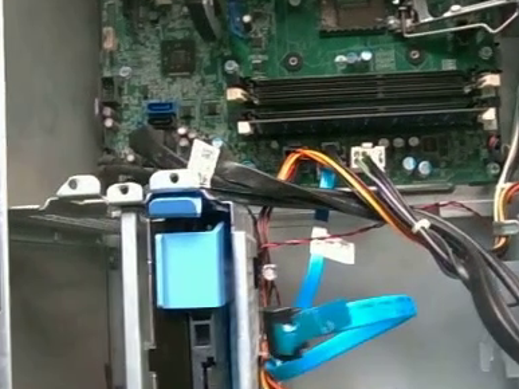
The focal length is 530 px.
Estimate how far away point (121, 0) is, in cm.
33.2
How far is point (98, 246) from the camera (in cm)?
32.6
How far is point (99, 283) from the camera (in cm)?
32.5
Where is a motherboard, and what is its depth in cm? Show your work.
Location: (259, 40)
Edge pixels: (102, 48), (495, 48)
Span in pixels = 495 − 102 = 393 px
Actual span ≈ 24.2 cm
Depth = focal length × actual span / span in pixels = 530 × 24.2 / 393 = 32.6 cm
